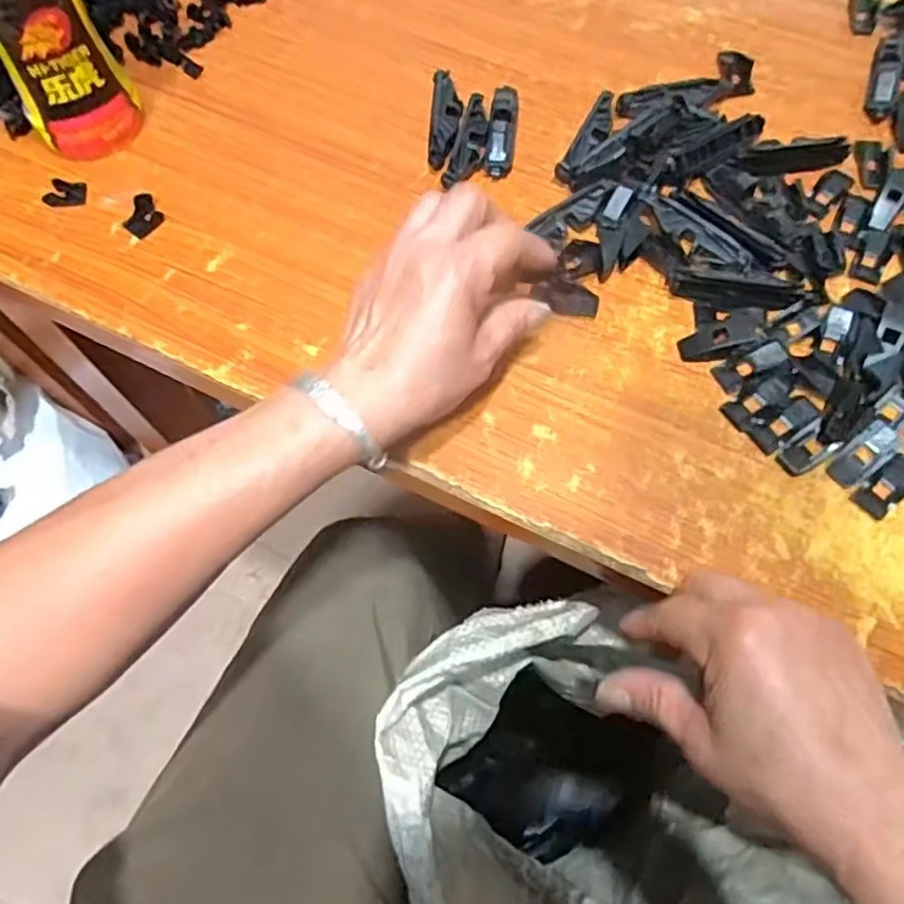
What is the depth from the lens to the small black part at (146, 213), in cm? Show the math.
Edges: (123, 228), (153, 197)
Physical size across the view: about 2.8 cm
Size in the image = sqrt((153 - 123)^2 + (228 - 197)^2) = 43 px
Focal length: about 690 px
Distance = focal length * physical size / size in the image = 690 * 2.8 / 43 = 44.9 cm
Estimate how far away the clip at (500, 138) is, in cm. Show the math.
Edges: (507, 86), (495, 179)
Physical size across the view: about 6.3 cm
Size in the image = sqrt((507 - 495)^2 + (179 - 86)^2) = 94 px
Distance = focal length * physical size / size in the image = 690 * 6.3 / 94 = 46.2 cm
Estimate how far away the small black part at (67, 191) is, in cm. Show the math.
Edges: (42, 195), (86, 201)
Physical size across the view: about 2.9 cm
Size in the image = sqrt((86 - 42)^2 + (201 - 195)^2) = 44 px
Distance = focal length * physical size / size in the image = 690 * 2.9 / 44 = 45.5 cm
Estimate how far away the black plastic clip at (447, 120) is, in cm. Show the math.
Edges: (446, 70), (438, 171)
Physical size across the view: about 6.8 cm
Size in the image = sqrt((446 - 438)^2 + (171 - 70)^2) = 101 px
Distance = focal length * physical size / size in the image = 690 * 6.8 / 101 = 46.5 cm
